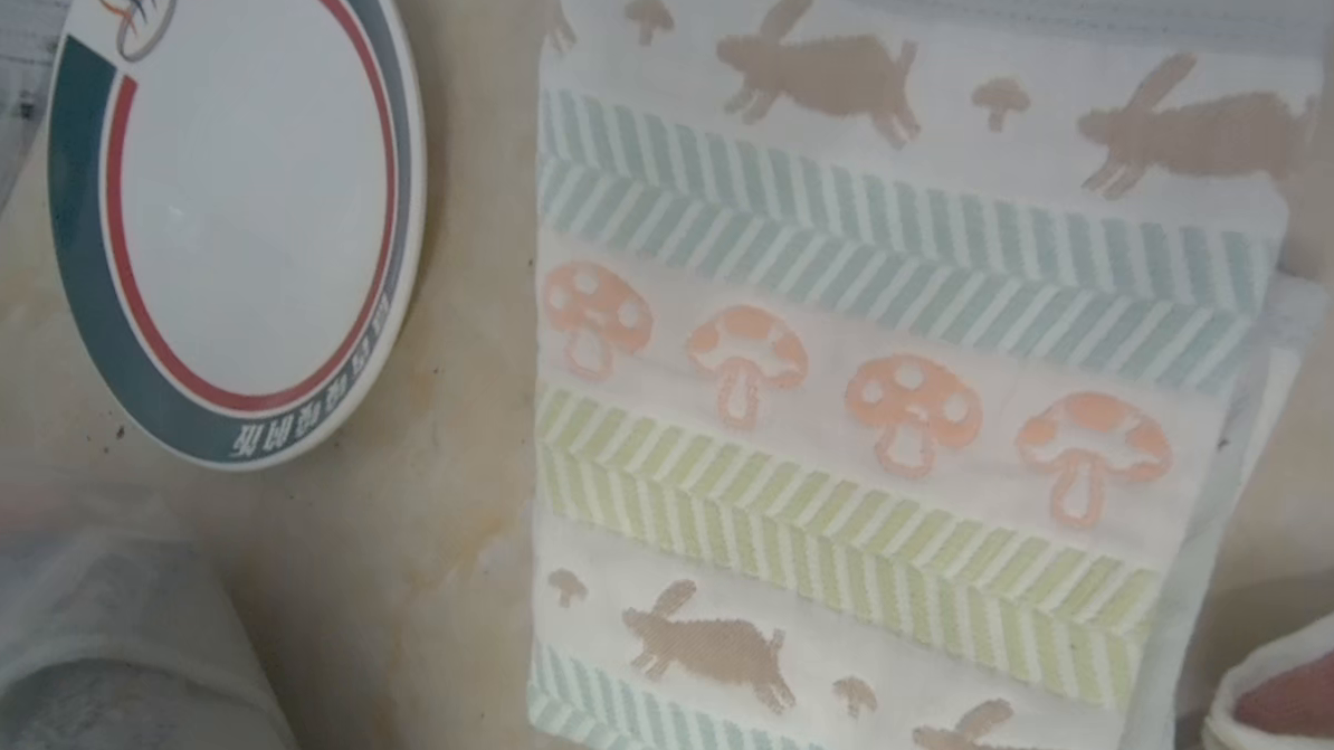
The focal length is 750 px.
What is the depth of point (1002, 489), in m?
0.156
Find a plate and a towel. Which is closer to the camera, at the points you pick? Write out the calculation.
Plate: at (238, 154), depth ~ 25.4 cm
Towel: at (923, 132), depth ~ 15.4 cm
Compare the depths: 15.4 < 25.4
Closer to the camera: towel
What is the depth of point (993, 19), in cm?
14.9
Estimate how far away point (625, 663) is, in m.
0.190
